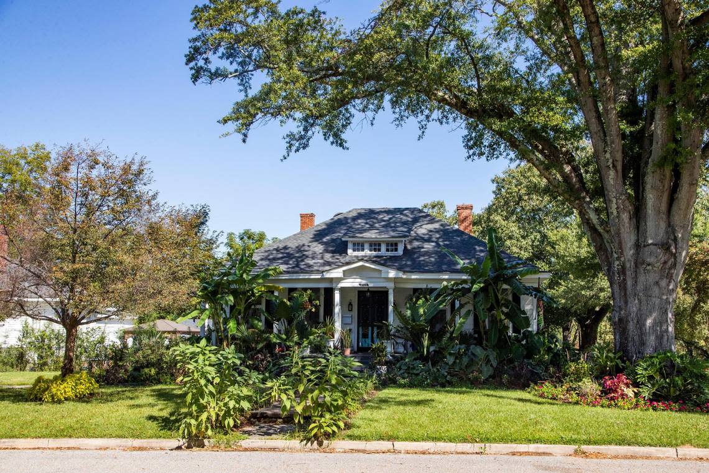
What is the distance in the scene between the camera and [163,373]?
15.8 meters

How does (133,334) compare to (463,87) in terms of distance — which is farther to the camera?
(133,334)

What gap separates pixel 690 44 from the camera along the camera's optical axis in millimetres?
12164

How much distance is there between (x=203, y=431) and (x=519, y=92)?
11300 mm

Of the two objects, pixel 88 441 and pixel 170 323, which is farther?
pixel 170 323

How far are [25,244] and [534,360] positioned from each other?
39.1 feet

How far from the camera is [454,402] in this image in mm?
10570

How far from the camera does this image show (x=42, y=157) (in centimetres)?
3172

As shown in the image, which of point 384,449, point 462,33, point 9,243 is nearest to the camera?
point 384,449

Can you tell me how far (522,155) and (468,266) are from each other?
3.15 m

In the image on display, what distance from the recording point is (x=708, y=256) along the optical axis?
19.0 meters

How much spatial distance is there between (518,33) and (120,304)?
11.8 meters

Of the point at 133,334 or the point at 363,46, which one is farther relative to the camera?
the point at 133,334

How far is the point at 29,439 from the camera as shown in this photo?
28.8 ft

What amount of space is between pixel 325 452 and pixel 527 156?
29.4 ft

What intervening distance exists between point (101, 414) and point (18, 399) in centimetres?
373

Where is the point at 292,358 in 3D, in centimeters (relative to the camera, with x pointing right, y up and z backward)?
(-114, -225, -1016)

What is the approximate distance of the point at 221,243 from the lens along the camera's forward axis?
65.8ft

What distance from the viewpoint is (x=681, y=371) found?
11164 mm

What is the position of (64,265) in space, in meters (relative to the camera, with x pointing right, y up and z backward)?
(-5.79, -0.58, -11.03)

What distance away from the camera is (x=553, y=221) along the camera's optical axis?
35.1m

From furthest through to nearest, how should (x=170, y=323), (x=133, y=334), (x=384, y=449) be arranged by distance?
(x=170, y=323)
(x=133, y=334)
(x=384, y=449)

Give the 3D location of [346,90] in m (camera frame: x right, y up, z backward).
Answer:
(-0.20, 3.82, -14.51)
